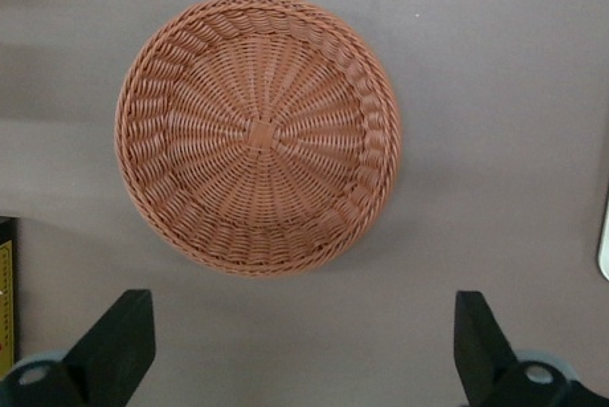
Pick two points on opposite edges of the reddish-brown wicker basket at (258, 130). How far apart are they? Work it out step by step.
True span ~ 29.0 cm
Edges: (115, 133), (399, 133)
Apparent span = 399 - 115 = 284 px
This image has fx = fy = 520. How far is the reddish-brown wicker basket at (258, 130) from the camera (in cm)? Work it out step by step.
Distance from the camera = focal length * true span / apparent span = 520 * 29.0 / 284 = 53.1 cm
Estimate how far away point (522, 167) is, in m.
0.583
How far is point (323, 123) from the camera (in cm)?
56.5
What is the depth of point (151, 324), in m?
0.152
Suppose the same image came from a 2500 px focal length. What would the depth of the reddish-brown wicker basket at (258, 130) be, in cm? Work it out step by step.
Distance from the camera = focal length * true span / apparent span = 2500 * 29.0 / 284 = 255.3 cm
